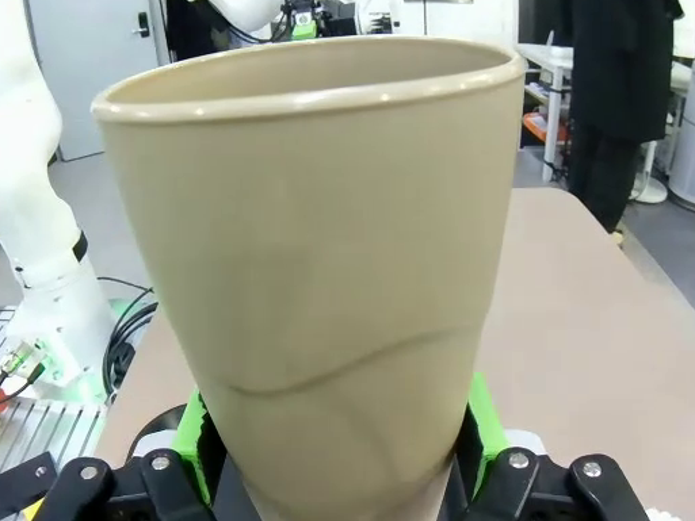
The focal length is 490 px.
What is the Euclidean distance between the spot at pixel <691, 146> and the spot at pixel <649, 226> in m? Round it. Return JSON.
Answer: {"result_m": 0.6}
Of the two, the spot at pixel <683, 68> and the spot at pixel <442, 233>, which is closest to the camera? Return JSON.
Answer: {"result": "spot at pixel <442, 233>"}
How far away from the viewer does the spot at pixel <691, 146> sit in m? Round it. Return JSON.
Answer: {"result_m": 2.3}
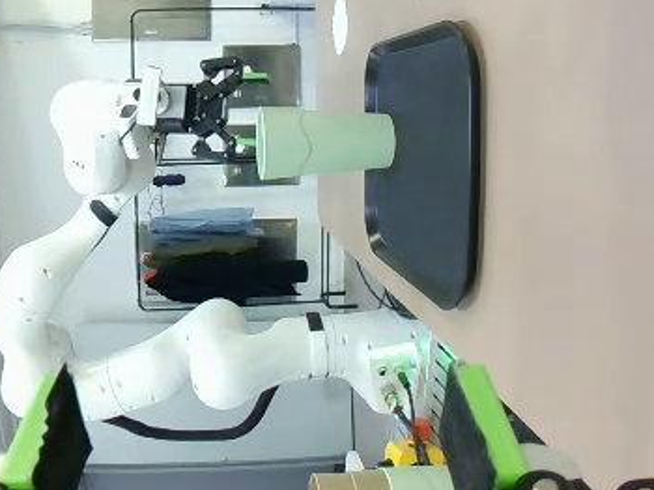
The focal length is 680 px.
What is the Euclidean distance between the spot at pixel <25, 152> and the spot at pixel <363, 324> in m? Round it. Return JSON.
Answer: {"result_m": 3.7}
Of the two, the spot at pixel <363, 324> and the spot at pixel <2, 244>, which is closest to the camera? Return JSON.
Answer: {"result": "spot at pixel <363, 324>"}
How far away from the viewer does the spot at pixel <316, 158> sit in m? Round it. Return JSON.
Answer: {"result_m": 0.8}
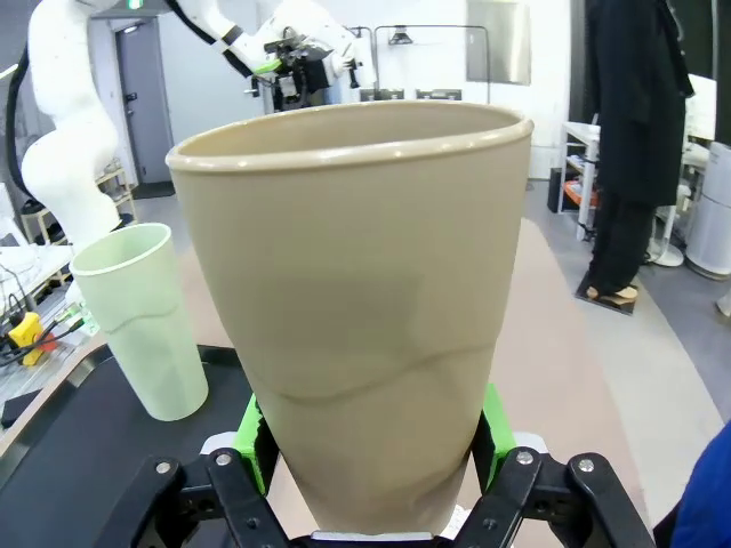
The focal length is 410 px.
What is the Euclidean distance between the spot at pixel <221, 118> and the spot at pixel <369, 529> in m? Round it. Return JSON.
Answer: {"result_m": 4.2}
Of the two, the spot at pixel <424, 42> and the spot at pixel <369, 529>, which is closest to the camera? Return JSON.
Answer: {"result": "spot at pixel <369, 529>"}
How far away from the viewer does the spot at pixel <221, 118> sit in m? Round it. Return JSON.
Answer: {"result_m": 3.7}
